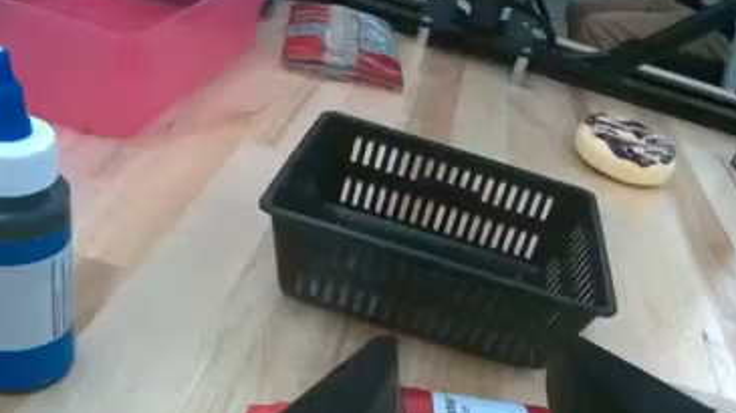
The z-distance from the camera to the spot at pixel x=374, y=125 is 0.358 m.
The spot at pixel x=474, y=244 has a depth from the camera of 0.374 m.
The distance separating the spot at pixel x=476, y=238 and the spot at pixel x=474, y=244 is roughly 0.004 m.
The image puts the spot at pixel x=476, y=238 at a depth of 0.373 m.
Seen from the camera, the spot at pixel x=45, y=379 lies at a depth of 0.240 m.
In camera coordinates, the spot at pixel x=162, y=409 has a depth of 0.245 m.
